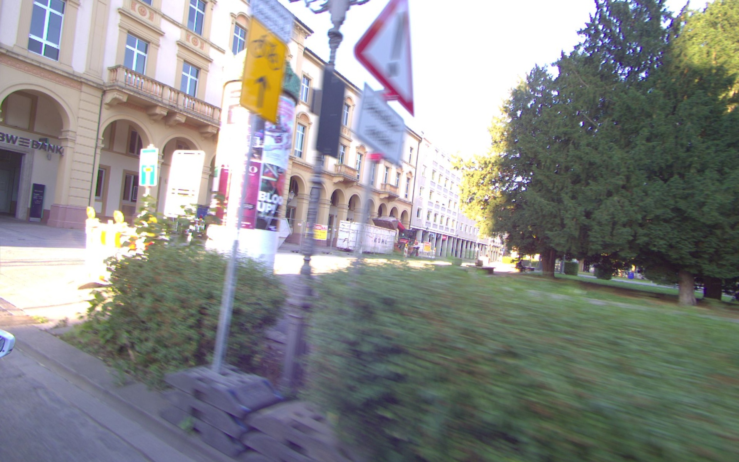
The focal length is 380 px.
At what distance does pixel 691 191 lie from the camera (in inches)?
518

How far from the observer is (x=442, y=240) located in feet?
213

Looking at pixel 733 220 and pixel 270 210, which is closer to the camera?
pixel 270 210

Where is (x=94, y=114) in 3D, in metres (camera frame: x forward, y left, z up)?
(18.99, 13.81, 6.09)

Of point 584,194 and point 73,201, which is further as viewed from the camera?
point 73,201

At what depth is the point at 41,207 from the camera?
20.7m

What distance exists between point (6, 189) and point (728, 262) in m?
35.9

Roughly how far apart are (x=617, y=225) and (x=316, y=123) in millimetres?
15175

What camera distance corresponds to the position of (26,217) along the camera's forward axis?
20301mm

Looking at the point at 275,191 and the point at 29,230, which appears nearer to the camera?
the point at 275,191

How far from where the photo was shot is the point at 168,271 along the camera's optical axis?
3.41 meters

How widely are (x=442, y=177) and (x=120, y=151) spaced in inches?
1849

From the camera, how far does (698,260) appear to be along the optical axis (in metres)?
14.0

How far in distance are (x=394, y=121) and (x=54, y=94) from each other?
72.6ft

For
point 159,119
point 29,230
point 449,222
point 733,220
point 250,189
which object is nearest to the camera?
point 250,189

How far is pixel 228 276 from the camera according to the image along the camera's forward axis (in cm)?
360

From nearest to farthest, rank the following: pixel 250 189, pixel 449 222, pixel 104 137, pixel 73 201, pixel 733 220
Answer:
pixel 250 189 < pixel 733 220 < pixel 73 201 < pixel 104 137 < pixel 449 222

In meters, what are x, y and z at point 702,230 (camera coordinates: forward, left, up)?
(13.27, -11.57, 0.37)

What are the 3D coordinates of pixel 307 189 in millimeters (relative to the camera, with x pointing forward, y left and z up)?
(34399, 5772, 4482)

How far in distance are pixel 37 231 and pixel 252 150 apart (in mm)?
14623

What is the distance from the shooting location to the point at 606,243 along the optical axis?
1471 cm

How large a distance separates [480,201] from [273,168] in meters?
24.2

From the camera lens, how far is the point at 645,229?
14.3 m
